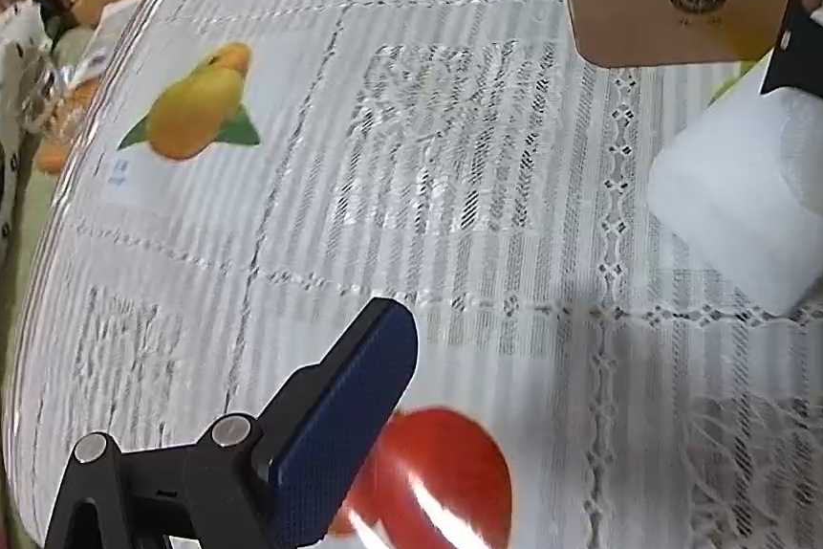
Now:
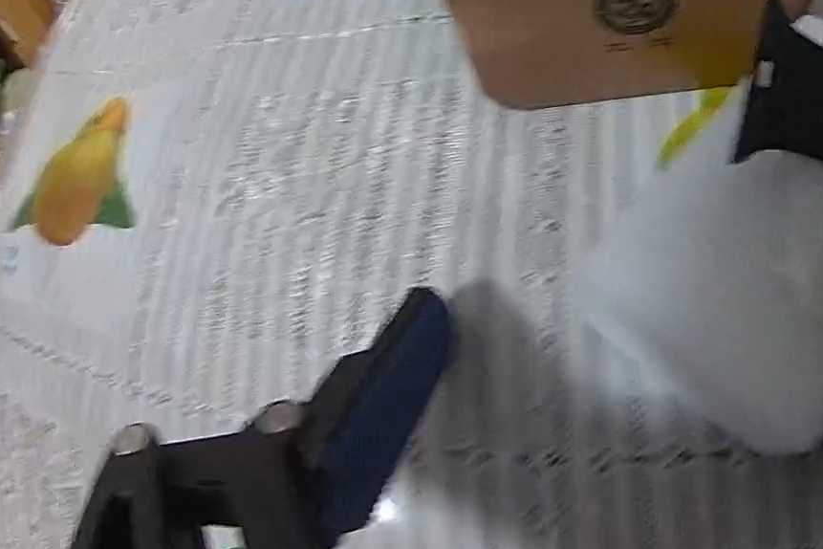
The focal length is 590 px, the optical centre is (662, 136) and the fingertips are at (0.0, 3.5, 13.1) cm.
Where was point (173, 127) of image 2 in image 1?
[300, 67]
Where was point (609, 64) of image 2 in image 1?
[677, 35]
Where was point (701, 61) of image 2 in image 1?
[741, 40]
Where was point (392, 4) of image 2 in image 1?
out of view
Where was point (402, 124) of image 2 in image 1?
[508, 73]
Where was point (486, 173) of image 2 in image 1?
[576, 110]
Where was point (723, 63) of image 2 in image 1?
[757, 43]
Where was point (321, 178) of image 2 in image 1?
[440, 109]
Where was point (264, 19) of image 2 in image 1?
out of view
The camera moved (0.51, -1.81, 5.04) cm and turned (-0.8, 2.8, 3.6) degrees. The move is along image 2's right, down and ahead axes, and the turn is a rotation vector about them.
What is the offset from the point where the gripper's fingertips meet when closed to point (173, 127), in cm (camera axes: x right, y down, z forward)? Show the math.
Same point in image 1: (300, 67)
Lens distortion: too large to triangulate
Estimated depth: about 14.8 cm
Right of the camera: about -16.5 cm
Down from the camera: about -0.3 cm
Offset = (right, down, depth) - fingertips = (-16.5, -0.3, 14.8) - (0.0, 3.5, 13.1) = (-16.5, -3.8, 1.7) cm
Between the fingers? no
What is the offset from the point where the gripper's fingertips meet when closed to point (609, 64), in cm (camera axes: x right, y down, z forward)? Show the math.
Same point in image 1: (677, 35)
Lens distortion: small
Corrected for the turn = (677, 35) rotated by (0.8, -2.8, -3.6) degrees = (642, 27)
Parallax in y = 27 - 64 = -37 px
Pixels from centre = 27 - 136 = -109 px
Depth = (focal length * move down - pixels from centre * move ahead) / parallax = (590 * (-1.81) - (-109) * 5.04) / (-37) = (-1067.9 - (-549.36)) / (-37) = -518.54 / (-37) = 14.0 cm
Right of the camera = (x - centre x) * depth / focal length = (609 - 662) * 14.0 / 590 = -1.3 cm
Down from the camera = (y - centre y) * depth / focal length = (64 - 136) * 14.0 / 590 = -1.7 cm
Offset = (right, down, depth) - fingertips = (-1.3, -1.7, 14.0) - (0.0, 3.5, 13.1) = (-1.3, -5.2, 0.9) cm
Between the fingers? no
